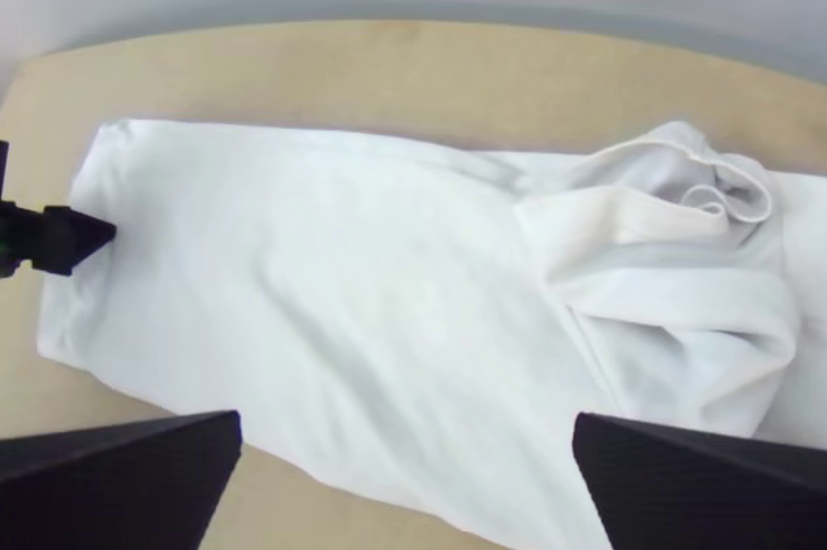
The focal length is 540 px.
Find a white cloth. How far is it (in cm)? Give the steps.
Pixel: (403, 294)
Edge pixels: (419, 509), (520, 154)
Apparent size = √((520 − 419)² + (509 − 154)²) = 369 px
Actual size ≈ 20.9 cm
Depth = focal length × actual size / apparent size = 540 × 20.9 / 369 = 30.6 cm
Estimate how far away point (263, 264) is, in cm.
33.8
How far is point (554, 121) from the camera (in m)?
0.30
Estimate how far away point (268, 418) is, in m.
0.31
